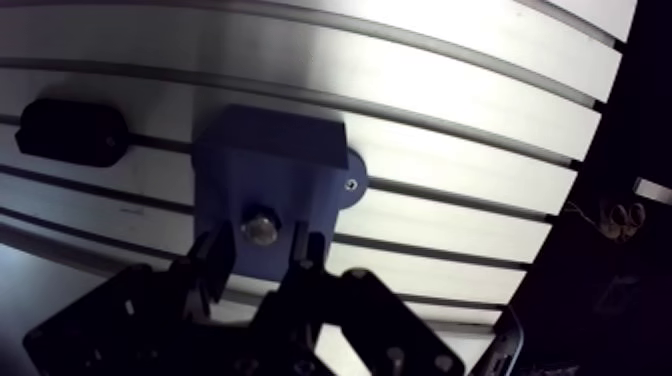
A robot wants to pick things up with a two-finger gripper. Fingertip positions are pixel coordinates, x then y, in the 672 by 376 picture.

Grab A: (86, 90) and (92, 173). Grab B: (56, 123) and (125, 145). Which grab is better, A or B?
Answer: A

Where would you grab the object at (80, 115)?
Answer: [[67, 173], [75, 79]]

